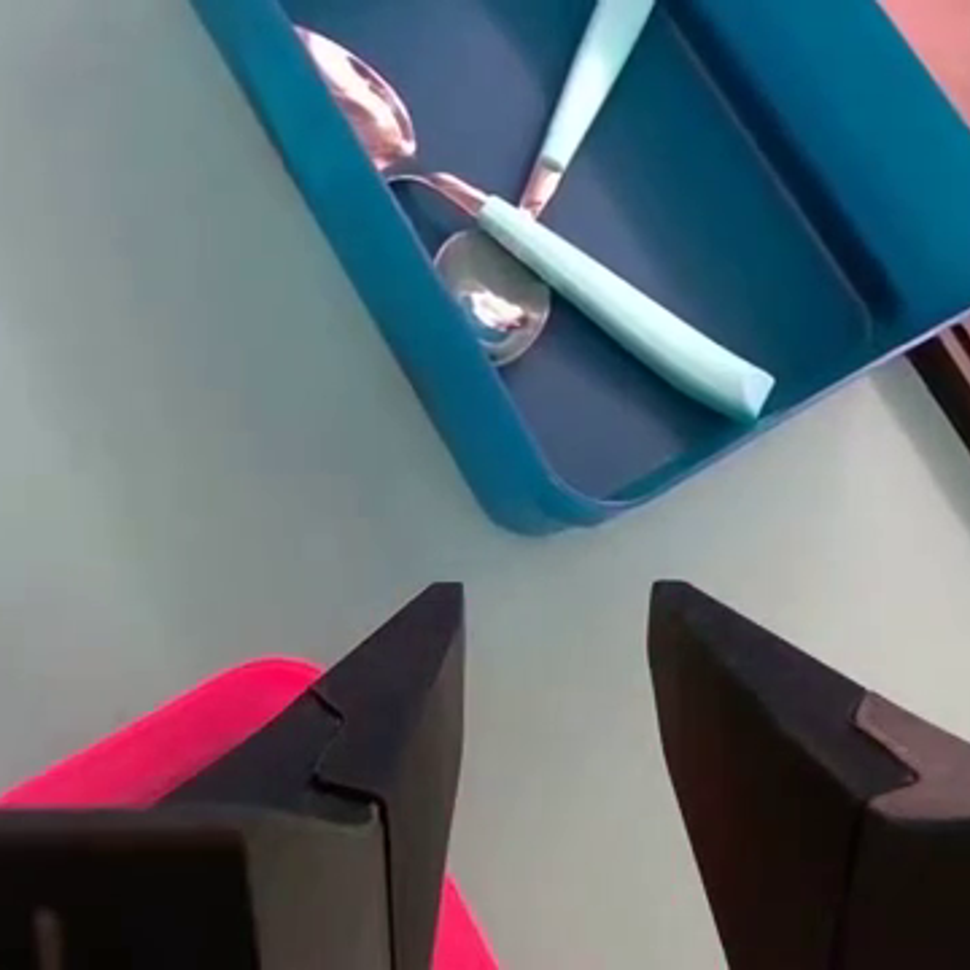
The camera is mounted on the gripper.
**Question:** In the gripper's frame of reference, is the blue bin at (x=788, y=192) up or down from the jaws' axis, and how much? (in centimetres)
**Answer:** Up: 4.6 centimetres.

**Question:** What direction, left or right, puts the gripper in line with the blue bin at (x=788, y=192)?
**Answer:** Right.

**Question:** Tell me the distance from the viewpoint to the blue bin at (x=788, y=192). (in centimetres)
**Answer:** 33.1 centimetres.

